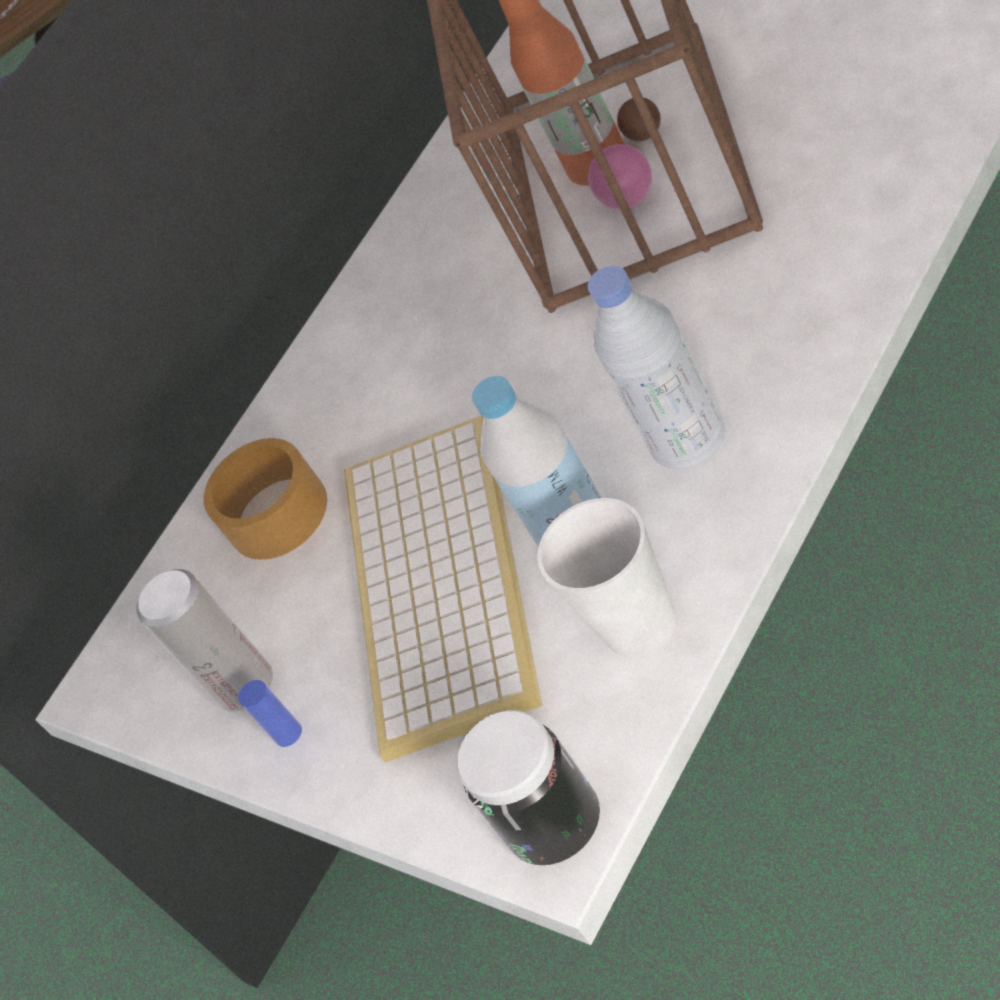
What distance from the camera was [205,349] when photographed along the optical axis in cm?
201.0

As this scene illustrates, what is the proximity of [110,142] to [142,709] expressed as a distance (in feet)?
1.728

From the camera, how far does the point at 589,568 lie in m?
1.531

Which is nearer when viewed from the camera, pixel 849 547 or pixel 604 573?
pixel 604 573

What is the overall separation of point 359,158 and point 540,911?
96.8cm

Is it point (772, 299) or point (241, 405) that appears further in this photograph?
point (241, 405)

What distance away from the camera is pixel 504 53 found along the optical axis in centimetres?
203.9

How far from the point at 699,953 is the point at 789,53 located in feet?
2.938

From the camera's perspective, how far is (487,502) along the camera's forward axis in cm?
166.3

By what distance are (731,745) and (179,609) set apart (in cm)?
85.0

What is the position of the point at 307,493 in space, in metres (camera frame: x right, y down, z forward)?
(-0.161, -0.005, 1.725)

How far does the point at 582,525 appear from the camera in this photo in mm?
1508

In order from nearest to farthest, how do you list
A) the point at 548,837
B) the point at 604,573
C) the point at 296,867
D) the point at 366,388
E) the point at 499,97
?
the point at 548,837, the point at 604,573, the point at 366,388, the point at 499,97, the point at 296,867

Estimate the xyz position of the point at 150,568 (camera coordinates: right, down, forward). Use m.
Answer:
(-0.304, 0.060, 1.791)

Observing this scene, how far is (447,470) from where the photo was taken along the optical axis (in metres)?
1.699

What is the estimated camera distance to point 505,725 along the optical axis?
1.409m

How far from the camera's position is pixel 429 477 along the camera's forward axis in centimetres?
170.2
